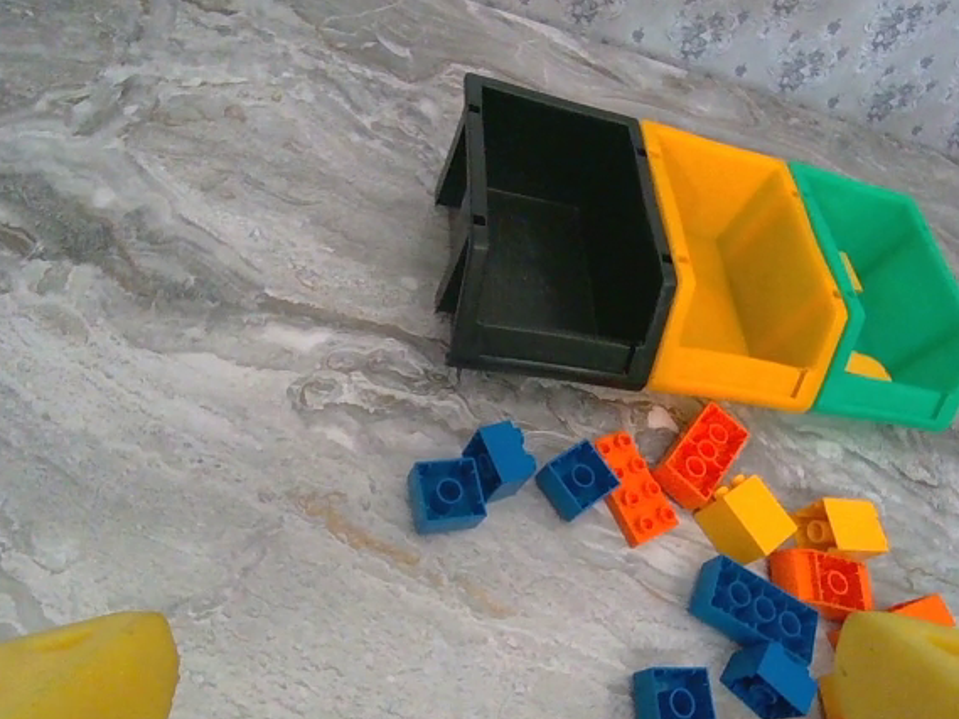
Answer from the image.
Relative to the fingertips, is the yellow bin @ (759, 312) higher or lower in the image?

higher

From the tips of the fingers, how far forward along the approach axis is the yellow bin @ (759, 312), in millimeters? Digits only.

382

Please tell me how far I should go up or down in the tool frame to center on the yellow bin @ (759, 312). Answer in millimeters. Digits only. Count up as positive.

-72

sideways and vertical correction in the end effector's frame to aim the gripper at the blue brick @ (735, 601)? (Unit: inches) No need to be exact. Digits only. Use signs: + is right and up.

(+5, -7)

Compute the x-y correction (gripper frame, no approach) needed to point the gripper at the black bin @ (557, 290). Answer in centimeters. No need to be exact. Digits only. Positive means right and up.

(+4, -5)

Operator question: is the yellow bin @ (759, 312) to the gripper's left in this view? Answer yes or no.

no

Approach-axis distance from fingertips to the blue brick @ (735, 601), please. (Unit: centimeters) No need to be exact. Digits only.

21

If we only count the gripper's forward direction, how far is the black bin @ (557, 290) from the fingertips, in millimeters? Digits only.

363

